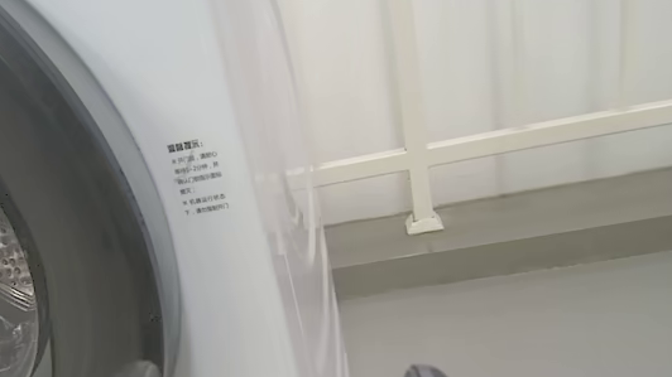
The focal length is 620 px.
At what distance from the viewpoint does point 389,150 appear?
4.599ft

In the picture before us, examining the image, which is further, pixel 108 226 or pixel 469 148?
pixel 469 148

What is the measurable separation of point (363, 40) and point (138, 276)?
1071 millimetres

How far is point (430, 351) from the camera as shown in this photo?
1.026m

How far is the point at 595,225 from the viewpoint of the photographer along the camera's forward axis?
1.227m

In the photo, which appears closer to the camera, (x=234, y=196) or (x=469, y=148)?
(x=234, y=196)

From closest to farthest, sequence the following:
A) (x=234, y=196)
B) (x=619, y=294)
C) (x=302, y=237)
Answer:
(x=234, y=196)
(x=302, y=237)
(x=619, y=294)

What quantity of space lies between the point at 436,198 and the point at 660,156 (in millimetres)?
473

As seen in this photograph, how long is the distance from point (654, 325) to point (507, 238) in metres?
0.320

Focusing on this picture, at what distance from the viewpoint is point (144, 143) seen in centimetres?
38.6

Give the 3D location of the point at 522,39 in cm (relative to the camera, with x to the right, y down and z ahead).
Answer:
(35.2, -27.6, 133.6)

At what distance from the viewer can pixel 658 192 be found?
1325 millimetres

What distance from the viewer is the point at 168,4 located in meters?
0.366

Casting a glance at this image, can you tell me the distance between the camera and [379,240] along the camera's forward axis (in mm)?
1337

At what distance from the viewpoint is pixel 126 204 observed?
1.119ft

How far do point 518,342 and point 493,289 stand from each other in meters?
0.196

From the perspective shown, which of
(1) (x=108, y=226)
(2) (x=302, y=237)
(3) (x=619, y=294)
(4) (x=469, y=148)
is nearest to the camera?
(1) (x=108, y=226)

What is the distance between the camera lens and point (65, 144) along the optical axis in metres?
0.328

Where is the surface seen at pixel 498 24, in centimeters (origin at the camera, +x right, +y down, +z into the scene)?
(30.6, -30.6, 134.1)

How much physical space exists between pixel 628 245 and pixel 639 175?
27.4cm

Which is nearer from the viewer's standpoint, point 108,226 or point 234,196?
point 108,226

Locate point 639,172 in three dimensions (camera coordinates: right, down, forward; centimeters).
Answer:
(65.1, -2.6, 146.0)

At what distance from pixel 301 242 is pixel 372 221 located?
2.985 feet
